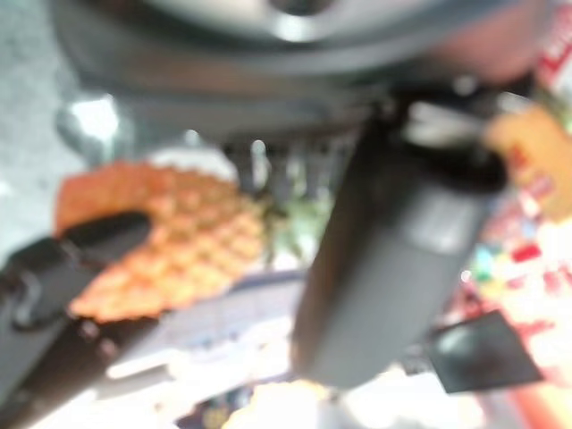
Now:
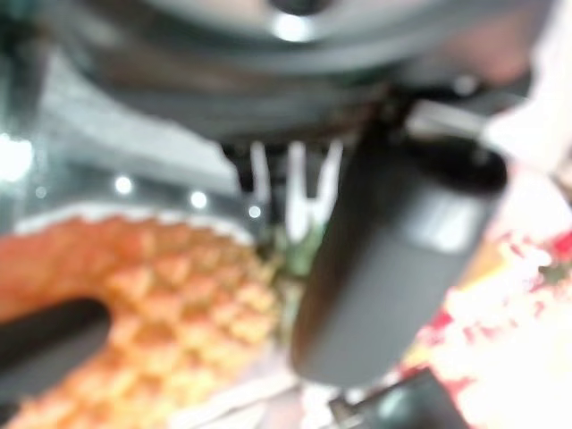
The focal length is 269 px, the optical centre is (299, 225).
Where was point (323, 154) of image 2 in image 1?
on the gripper
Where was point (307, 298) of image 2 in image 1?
on the gripper
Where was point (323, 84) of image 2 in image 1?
on the gripper
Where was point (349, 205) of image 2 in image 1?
on the gripper
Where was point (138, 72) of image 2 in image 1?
on the gripper
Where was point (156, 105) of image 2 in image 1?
on the gripper
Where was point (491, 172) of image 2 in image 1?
on the gripper
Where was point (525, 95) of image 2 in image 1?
on the gripper
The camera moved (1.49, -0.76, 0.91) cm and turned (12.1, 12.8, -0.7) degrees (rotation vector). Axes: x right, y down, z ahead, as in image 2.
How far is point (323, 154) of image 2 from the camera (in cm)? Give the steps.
Same point in image 1: it moves with the camera, so can't triangulate
Depth by eye ≈ 14.1 cm
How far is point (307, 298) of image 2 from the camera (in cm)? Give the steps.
Same point in image 1: it moves with the camera, so can't triangulate
Depth by eye ≈ 8.1 cm
